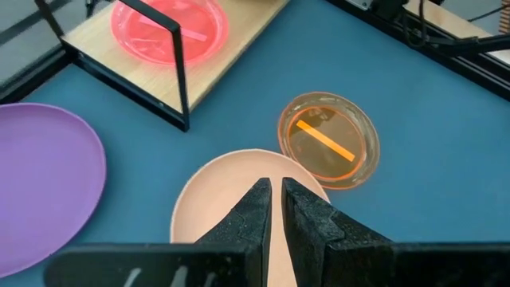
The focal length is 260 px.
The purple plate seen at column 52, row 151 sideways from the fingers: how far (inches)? left: 10.3
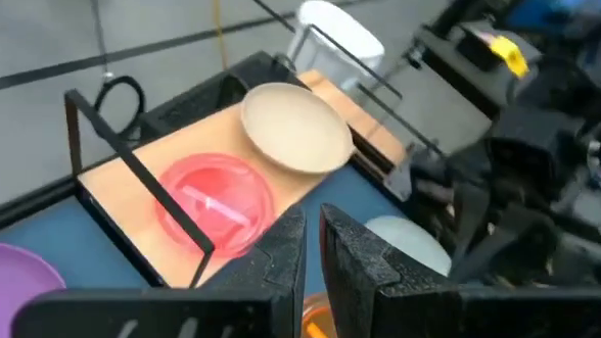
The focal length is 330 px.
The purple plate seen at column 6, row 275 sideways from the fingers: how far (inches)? left: 11.9
